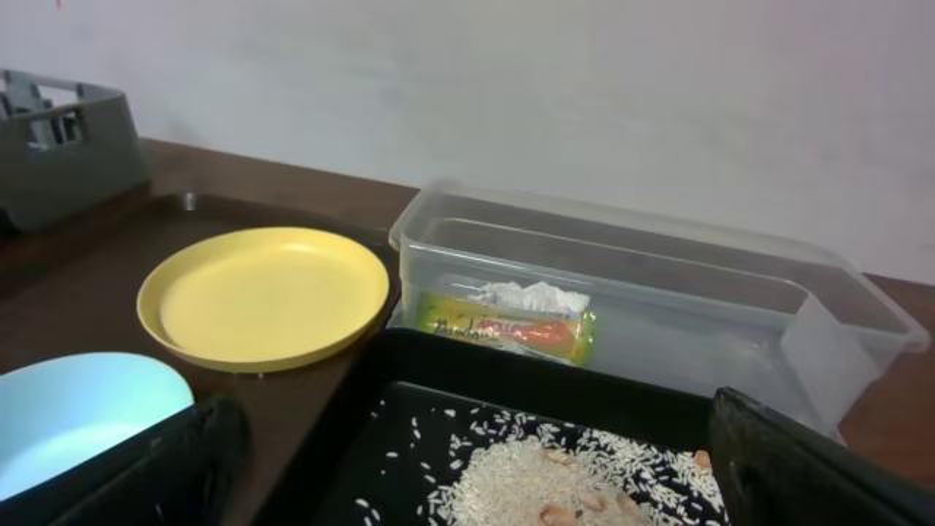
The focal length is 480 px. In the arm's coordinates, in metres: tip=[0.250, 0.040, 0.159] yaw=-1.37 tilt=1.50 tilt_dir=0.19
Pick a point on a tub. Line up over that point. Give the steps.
Tub: at (658, 294)
Going straight down, the gripper lands: below the picture
Offset right in the picture ≈ 0.127 m
Offset up in the picture ≈ 0.180 m
Picture right, in the arm's axes = (cos(yaw), sin(yaw)) = (cos(-1.37), sin(-1.37)) = (0.199, -0.980)
Picture up, in the arm's axes = (-sin(yaw), cos(yaw)) = (0.980, 0.199)
Move = offset right × picture right + offset up × picture up = 0.127 × (0.199, -0.980) + 0.180 × (0.980, 0.199) = (0.202, -0.089) m
Goal = tip + move = (0.250, 0.040) + (0.202, -0.089) = (0.452, -0.049) m
Length of the move = √(0.202² + (-0.089)²) = 0.221 m
Lined up before moving (within 0.02 m)? 0.221 ≥ 0.02, so no
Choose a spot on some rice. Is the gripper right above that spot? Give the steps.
Rice: at (541, 475)
Going straight down, the gripper lands: below the picture
Offset right in the picture ≈ 0.059 m
Offset up in the picture ≈ 0.114 m
Picture right, in the arm's axes = (cos(yaw), sin(yaw)) = (cos(-1.37), sin(-1.37)) = (0.199, -0.980)
Picture up, in the arm's axes = (-sin(yaw), cos(yaw)) = (0.980, 0.199)
Move = offset right × picture right + offset up × picture up = 0.059 × (0.199, -0.980) + 0.114 × (0.980, 0.199) = (0.123, -0.035) m
Goal = tip + move = (0.250, 0.040) + (0.123, -0.035) = (0.373, 0.005) m
Length of the move = √(0.123² + (-0.035)²) = 0.128 m
Lined up (within 0.02 m)? 0.128 ≥ 0.02, so no
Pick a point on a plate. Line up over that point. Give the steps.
Plate: at (256, 298)
Going straight down, the gripper lands: below the picture
Offset right in the picture ≈ -0.157 m
Offset up in the picture ≈ 0.256 m
Picture right, in the arm's axes = (cos(yaw), sin(yaw)) = (cos(-1.37), sin(-1.37)) = (0.199, -0.980)
Picture up, in the arm's axes = (-sin(yaw), cos(yaw)) = (0.980, 0.199)
Move = offset right × picture right + offset up × picture up = -0.157 × (0.199, -0.980) + 0.256 × (0.980, 0.199) = (0.220, 0.205) m
Goal = tip + move = (0.250, 0.040) + (0.220, 0.205) = (0.470, 0.245) m
Length of the move = √(0.220² + 0.205²) = 0.301 m
Lined up before moving (within 0.02 m)? 0.301 ≥ 0.02, so no
